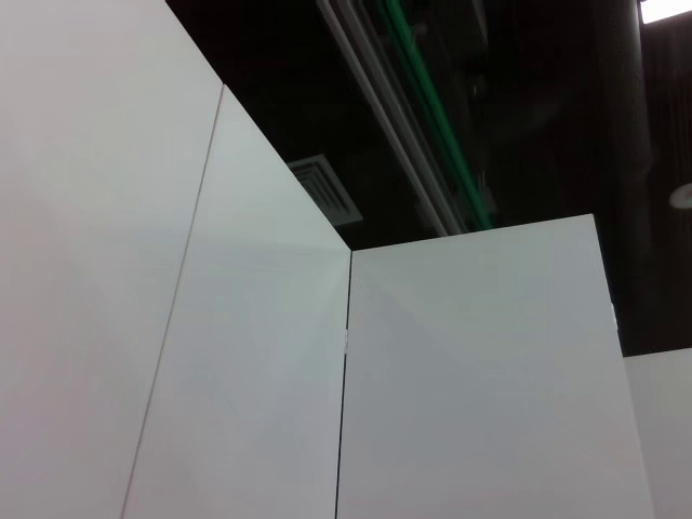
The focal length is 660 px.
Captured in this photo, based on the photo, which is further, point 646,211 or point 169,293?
point 646,211

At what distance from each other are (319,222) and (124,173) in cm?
48.8

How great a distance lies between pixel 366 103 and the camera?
2773 mm

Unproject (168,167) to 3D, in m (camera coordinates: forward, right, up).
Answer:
(0.690, -0.179, 0.100)

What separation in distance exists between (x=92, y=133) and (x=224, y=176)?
0.23 meters

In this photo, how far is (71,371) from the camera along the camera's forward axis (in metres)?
0.51

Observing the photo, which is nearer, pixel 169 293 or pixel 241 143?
pixel 169 293

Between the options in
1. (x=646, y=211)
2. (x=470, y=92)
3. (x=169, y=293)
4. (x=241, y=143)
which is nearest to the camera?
(x=169, y=293)

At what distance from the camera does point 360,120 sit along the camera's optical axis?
313.8 cm

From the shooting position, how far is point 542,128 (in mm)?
3540

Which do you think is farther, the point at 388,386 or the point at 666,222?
the point at 666,222

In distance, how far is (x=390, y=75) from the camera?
8.989ft

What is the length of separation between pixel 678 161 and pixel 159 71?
3964mm

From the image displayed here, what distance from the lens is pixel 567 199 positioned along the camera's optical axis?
4.11m

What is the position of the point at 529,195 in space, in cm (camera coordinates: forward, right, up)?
(404.8, 116.2, 41.4)

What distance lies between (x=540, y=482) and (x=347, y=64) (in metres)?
2.03

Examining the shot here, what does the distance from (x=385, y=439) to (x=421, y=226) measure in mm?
3037

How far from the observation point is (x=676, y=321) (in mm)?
5567

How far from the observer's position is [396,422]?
37.88 inches

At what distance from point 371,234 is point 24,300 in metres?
3.54

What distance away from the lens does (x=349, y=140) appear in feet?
10.70

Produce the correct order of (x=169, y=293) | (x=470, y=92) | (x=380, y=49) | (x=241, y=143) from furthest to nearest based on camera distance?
1. (x=470, y=92)
2. (x=380, y=49)
3. (x=241, y=143)
4. (x=169, y=293)

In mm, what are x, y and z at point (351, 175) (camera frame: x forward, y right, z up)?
(3500, 67, 464)
